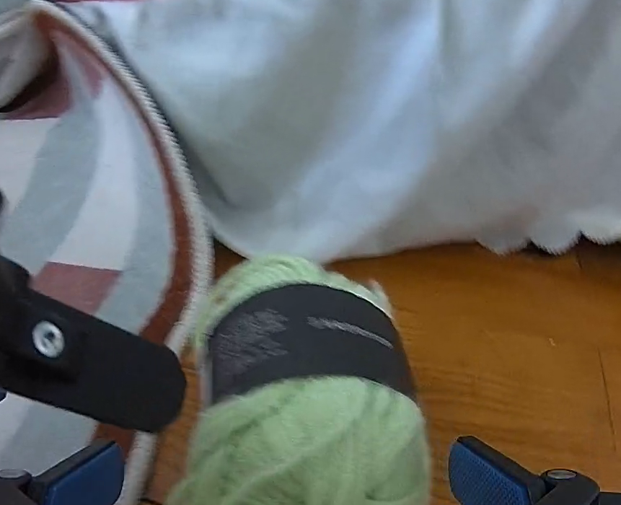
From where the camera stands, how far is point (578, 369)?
0.24 meters

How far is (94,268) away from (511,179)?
0.24 metres

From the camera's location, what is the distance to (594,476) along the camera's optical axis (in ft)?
0.64

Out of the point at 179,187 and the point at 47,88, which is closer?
the point at 179,187

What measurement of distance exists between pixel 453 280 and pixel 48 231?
9.86 inches

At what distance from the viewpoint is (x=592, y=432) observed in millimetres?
214

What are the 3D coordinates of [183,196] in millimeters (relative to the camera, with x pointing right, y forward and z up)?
(-64, 269, 29)

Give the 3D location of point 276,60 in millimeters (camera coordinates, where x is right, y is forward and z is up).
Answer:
(-15, 246, 93)

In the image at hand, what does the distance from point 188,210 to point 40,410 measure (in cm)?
12.3

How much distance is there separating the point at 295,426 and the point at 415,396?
0.147 ft

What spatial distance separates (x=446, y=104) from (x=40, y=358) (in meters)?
0.20

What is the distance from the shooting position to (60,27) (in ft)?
1.00

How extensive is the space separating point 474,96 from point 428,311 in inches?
4.47

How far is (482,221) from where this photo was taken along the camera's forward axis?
0.30 metres

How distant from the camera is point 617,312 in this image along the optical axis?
28.1cm

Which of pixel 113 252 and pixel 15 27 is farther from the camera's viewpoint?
pixel 15 27

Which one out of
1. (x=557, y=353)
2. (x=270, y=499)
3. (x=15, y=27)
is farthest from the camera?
(x=15, y=27)

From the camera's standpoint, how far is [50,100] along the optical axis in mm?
399

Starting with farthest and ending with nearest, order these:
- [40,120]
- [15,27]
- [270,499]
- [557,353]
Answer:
[40,120]
[15,27]
[557,353]
[270,499]

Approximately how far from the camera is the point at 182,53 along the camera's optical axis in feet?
0.87

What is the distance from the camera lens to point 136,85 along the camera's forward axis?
265 mm

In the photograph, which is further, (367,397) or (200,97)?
(200,97)

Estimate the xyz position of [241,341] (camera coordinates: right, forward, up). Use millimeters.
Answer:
(-21, 166, -28)
